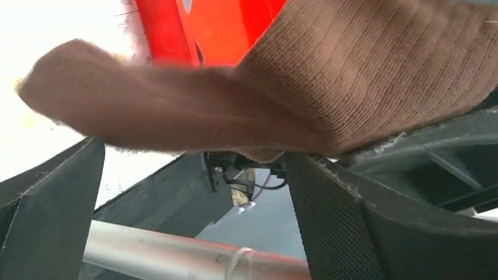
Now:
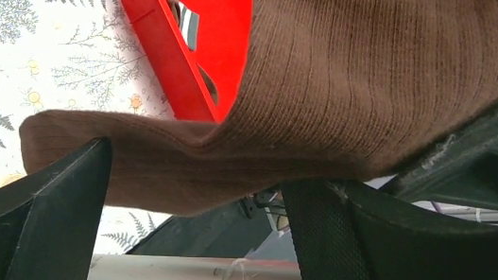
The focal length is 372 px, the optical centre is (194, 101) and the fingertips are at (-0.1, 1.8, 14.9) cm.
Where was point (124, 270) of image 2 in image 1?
[108, 241]
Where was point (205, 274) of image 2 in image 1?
[205, 259]
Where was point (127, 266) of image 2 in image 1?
[111, 238]
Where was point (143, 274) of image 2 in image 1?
[131, 249]
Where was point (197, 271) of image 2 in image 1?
[196, 255]
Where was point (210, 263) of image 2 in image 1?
[209, 248]
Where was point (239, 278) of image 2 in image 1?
[246, 269]
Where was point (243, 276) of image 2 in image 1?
[250, 268]
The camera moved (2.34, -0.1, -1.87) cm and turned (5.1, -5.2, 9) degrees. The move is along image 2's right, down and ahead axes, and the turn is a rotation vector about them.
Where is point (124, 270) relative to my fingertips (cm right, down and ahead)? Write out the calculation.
Same point in image 1: (108, 241)
Lens distortion: small
Without the rotation = (108, 241) rotated by (-5.1, 5.2, -9) degrees = (166, 287)
Parallax in x = 166 − 124 = 42 px
Pixels from centre = 166 − 194 = -28 px
Depth = (focal length × move right − pixels from centre × move ahead) / parallax = (372 × 2.34 − (-28) × (-1.87)) / 42 = (870.48 − 52.36) / 42 = 818.12 / 42 = 19.5 cm
Right of the camera = (x − centre x) × depth / focal length = (124 − 194) × 19.5 / 372 = -3.7 cm
Down from the camera = (y − centre y) × depth / focal length = (270 − 101) × 19.5 / 372 = 8.9 cm
From the fingertips = (right, down, depth) − fingertips = (-3.7, 8.9, 19.5) − (-0.1, 1.8, 14.9) = (-3.6, 7.1, 4.6) cm
If I closed now, would that point be between the fingertips? no
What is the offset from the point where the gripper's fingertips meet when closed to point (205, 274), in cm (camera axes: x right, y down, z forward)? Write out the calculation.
Same point in image 1: (205, 259)
Lens distortion: small
Without the rotation = (205, 259) rotated by (-5.1, 5.2, -9) degrees = (269, 295)
Parallax in x = 269 − 205 = 64 px
Pixels from centre = 269 − 194 = 75 px
Depth = (focal length × move right − pixels from centre × move ahead) / parallax = (372 × 2.34 − 75 × (-1.87)) / 64 = (870.48 − (-140.25)) / 64 = 1010.73 / 64 = 15.8 cm
Right of the camera = (x − centre x) × depth / focal length = (205 − 194) × 15.8 / 372 = 0.5 cm
Down from the camera = (y − centre y) × depth / focal length = (274 − 101) × 15.8 / 372 = 7.3 cm
From the fingertips = (right, down, depth) − fingertips = (0.5, 7.3, 15.8) − (-0.1, 1.8, 14.9) = (0.6, 5.5, 0.9) cm
If I closed now, would that point be between the fingertips? no
